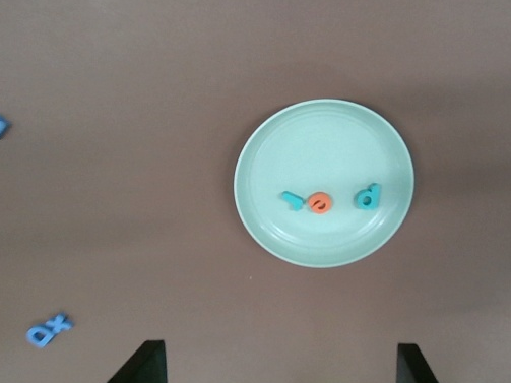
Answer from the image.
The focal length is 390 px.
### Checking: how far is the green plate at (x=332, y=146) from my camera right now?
It's roughly 43.8cm from the lens.

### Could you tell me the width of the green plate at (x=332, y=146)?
Somewhere near 19.8cm.

